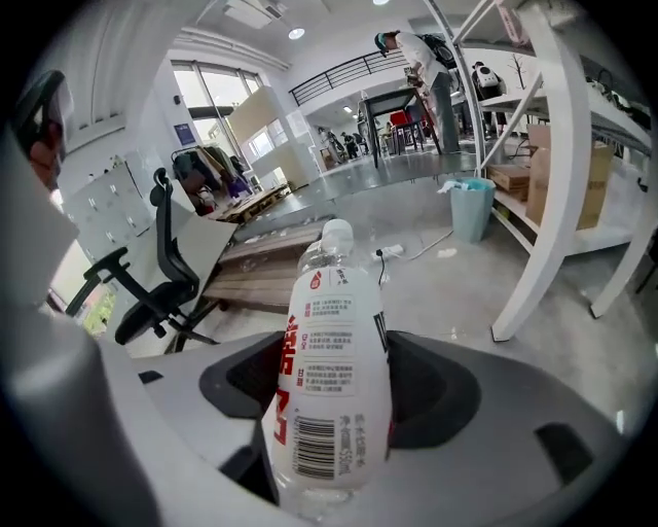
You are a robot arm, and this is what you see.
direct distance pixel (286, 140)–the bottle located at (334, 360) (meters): 3.010
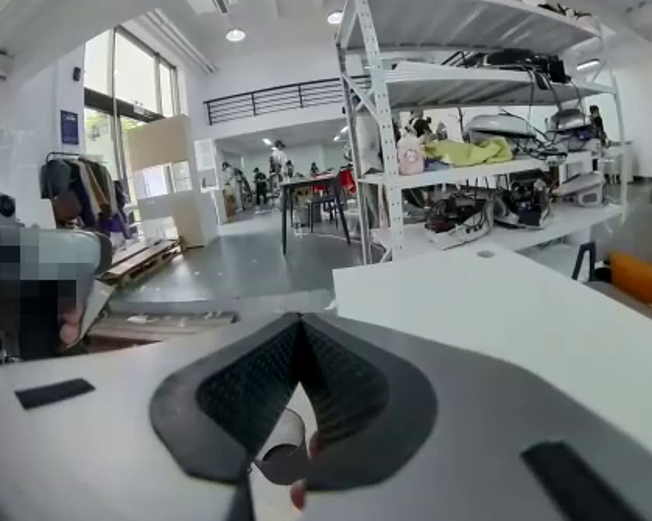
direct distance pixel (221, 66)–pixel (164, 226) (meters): 5.611
